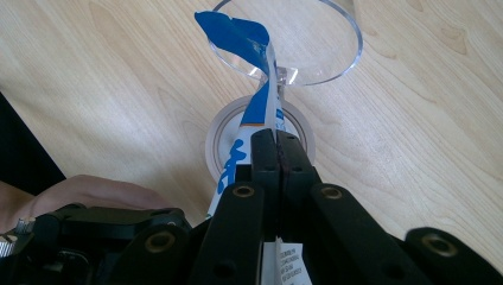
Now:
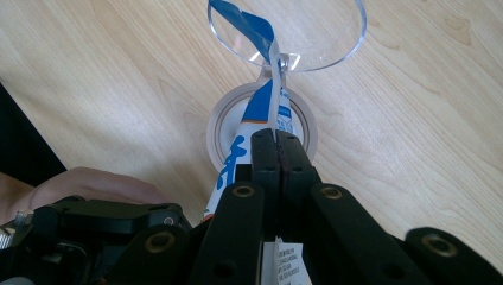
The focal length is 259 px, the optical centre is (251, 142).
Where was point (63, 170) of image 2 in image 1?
[63, 178]
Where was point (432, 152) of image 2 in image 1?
[429, 161]
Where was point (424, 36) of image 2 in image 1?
[420, 45]
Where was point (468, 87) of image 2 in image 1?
[464, 96]
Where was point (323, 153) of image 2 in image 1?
[321, 162]
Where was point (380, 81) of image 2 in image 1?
[377, 90]
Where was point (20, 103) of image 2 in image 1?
[20, 112]
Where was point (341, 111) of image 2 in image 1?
[338, 119]
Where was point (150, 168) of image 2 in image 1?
[149, 176]
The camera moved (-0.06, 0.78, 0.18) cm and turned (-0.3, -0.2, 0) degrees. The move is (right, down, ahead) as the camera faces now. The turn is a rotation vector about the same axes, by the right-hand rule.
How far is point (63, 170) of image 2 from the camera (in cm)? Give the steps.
In image 1: (63, 178)
Lens distortion: small
Corrected for the turn = (63, 178) rotated by (0.3, 0.2, 0) degrees = (65, 177)
Disparity in y = 177 − 170 = 7 px, too small to triangulate
Estimated depth ≈ 29.0 cm
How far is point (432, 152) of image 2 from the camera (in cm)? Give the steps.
In image 1: (429, 161)
Lens distortion: small
Corrected for the turn = (429, 161) rotated by (0.3, 0.2, 0) degrees = (430, 160)
Disparity in y = 160 − 152 = 8 px, too small to triangulate
Estimated depth ≈ 27.2 cm
